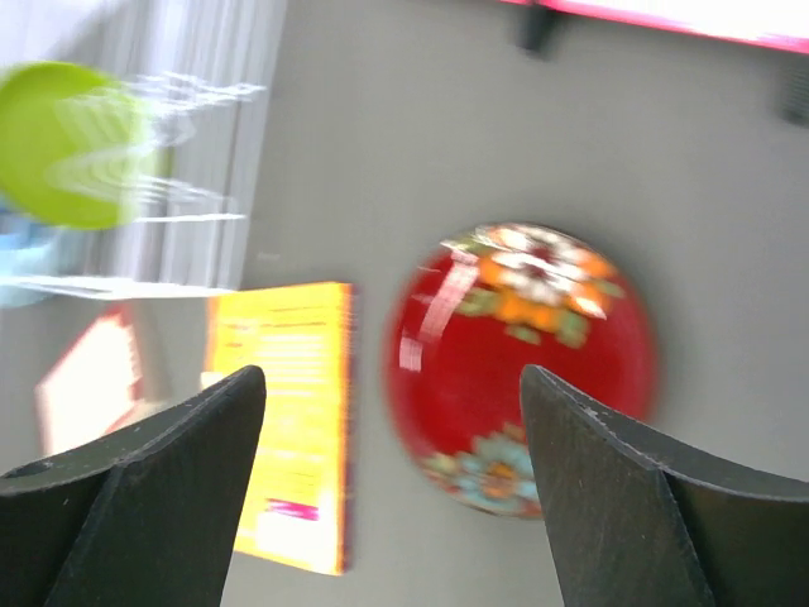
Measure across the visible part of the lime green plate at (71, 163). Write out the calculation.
Real size ~ 14.8 cm
Edge pixels: (74, 65), (74, 228)
Apparent size = 228 - 65 = 163 px
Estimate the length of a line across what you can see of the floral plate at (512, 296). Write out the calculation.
Real size ~ 16.0 cm
Edge pixels: (411, 453), (613, 266)
Apparent size = sqrt((613 - 411)**2 + (453 - 266)**2) = 275 px
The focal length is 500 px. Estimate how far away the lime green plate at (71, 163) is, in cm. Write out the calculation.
Depth = focal length * real size / apparent size = 500 * 14.8 / 163 = 45.4 cm
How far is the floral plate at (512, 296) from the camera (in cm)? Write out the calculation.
Depth = focal length * real size / apparent size = 500 * 16.0 / 275 = 29.1 cm
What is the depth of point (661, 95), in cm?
26.0
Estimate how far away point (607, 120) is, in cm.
27.4
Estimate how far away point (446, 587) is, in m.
0.292
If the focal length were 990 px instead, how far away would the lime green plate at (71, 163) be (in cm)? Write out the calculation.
Depth = focal length * real size / apparent size = 990 * 14.8 / 163 = 89.9 cm
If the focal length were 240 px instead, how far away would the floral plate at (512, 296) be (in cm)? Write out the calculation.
Depth = focal length * real size / apparent size = 240 * 16.0 / 275 = 14.0 cm
